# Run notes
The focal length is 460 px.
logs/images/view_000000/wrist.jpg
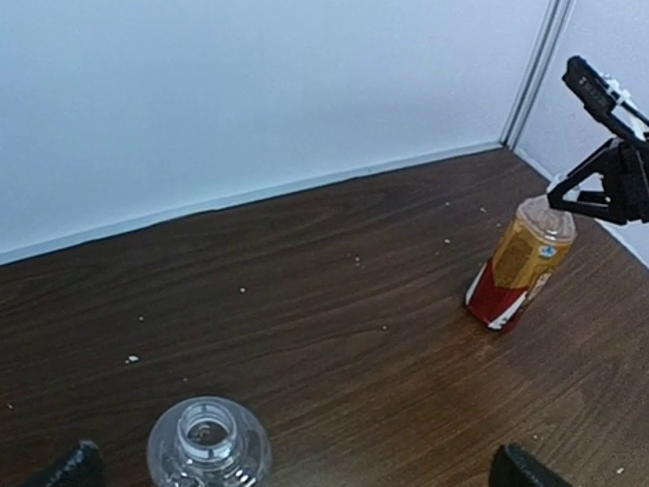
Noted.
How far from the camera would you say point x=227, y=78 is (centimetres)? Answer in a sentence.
From the look of it, point x=227, y=78 is 49.5 centimetres from the camera.
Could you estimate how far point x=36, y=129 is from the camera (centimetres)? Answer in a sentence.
From the look of it, point x=36, y=129 is 40.5 centimetres from the camera.
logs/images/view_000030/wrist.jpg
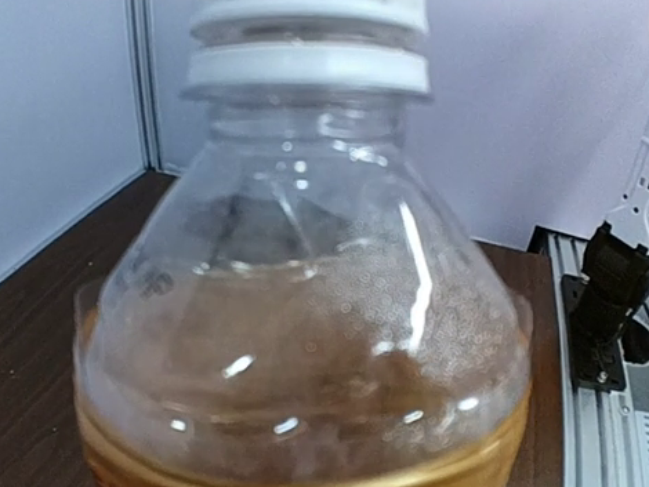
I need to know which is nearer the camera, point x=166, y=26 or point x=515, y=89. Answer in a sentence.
The nearer to the camera, of point x=166, y=26 and point x=515, y=89, is point x=515, y=89.
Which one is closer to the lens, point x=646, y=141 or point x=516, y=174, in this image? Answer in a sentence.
For point x=646, y=141 versus point x=516, y=174, closer to the camera is point x=646, y=141.
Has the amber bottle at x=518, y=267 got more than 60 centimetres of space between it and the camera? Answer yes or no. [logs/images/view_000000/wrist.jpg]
No
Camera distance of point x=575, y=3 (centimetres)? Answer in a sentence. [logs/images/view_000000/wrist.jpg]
Point x=575, y=3 sits 68.1 centimetres from the camera.
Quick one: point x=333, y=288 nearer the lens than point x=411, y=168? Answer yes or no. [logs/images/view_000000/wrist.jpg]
Yes
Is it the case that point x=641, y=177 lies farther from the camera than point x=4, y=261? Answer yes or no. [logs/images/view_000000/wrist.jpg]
No
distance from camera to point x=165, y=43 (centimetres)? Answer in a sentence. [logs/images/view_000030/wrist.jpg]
The image puts point x=165, y=43 at a depth of 72.8 centimetres.
